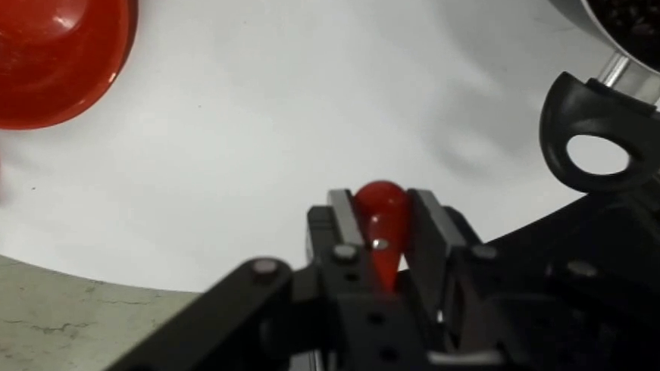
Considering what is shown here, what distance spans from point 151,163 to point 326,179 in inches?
5.56

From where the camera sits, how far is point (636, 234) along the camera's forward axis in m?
0.69

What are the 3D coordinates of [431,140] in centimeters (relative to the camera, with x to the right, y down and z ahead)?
(7.7, -3.5, 43.8)

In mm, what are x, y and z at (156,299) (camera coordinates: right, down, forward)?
(-567, 373, 1783)

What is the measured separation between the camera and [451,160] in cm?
44.9

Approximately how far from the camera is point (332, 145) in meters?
0.43

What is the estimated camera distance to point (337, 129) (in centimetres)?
42.7

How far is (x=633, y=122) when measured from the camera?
322 millimetres

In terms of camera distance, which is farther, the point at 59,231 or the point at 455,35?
the point at 59,231

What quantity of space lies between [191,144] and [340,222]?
0.30 meters

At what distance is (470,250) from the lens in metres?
0.13

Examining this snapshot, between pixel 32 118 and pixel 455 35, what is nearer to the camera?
pixel 32 118

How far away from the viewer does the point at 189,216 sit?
0.47 metres

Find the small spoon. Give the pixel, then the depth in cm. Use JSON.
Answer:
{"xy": [385, 226], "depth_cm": 15.9}

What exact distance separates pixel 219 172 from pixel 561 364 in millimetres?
374

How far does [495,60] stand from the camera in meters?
0.41

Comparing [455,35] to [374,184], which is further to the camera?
[455,35]

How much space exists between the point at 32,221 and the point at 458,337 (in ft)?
1.46
